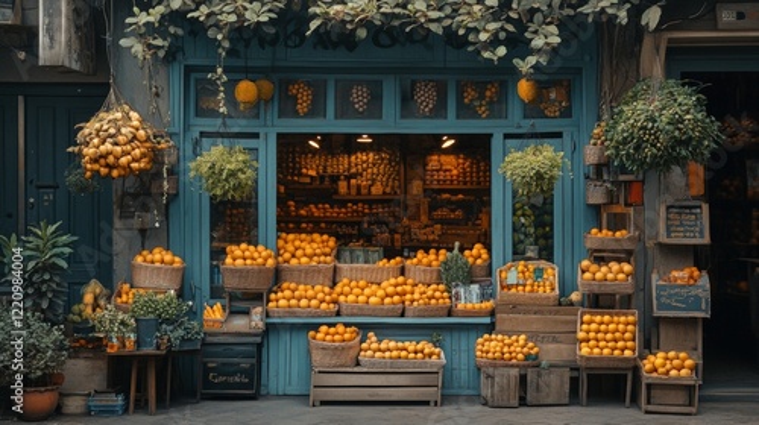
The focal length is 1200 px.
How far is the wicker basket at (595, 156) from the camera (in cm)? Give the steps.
Edge pixels: (583, 157), (607, 157)
True size ~ 26.9 cm
Size in the image = 607 - 583 = 24 px
Distance from the camera = focal length * true size / size in the image = 1200 * 26.9 / 24 = 1345.0 cm
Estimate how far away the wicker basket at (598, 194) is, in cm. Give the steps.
Edge pixels: (585, 192), (611, 192)
True size ~ 29.3 cm
Size in the image = 611 - 585 = 26 px
Distance from the camera = focal length * true size / size in the image = 1200 * 29.3 / 26 = 1352.3 cm
